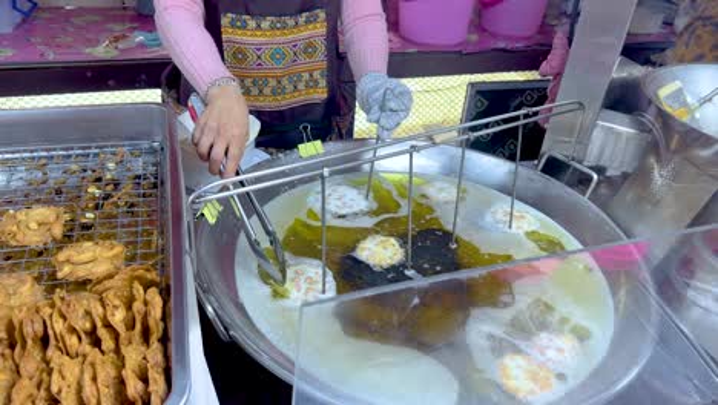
Please compare the point at column 448, row 155 and the metal tongs seen at column 246, row 218 and say which is nearer to the camera.

Should be the metal tongs seen at column 246, row 218.

the fried dough fritter seen at column 89, row 260 or the point at column 579, row 210 nearer to camera

It looks like the fried dough fritter seen at column 89, row 260 is nearer.

Give the depth of the point at column 95, row 224 relative to the camera.

It's about 114.1 cm away.

